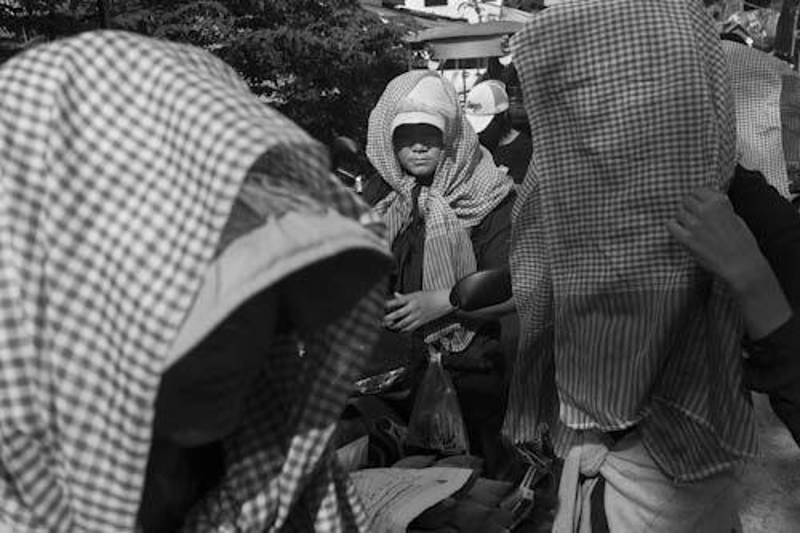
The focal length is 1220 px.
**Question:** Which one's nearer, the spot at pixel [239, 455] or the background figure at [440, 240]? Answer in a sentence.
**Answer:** Between the spot at pixel [239, 455] and the background figure at [440, 240], the one that comes first in depth is the spot at pixel [239, 455].

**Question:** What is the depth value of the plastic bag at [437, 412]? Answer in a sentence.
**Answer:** Looking through the camera, the plastic bag at [437, 412] is about 249.2cm away.

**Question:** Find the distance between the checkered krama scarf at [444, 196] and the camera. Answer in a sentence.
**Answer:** The checkered krama scarf at [444, 196] is at a depth of 283.9cm.

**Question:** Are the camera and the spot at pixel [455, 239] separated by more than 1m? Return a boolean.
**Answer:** true

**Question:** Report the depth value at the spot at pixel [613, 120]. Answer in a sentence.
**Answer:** From the viewpoint of this photo, the spot at pixel [613, 120] is 196.2cm away.

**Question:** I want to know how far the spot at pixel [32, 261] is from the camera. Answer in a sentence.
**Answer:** The distance from the camera to the spot at pixel [32, 261] is 146.3cm.

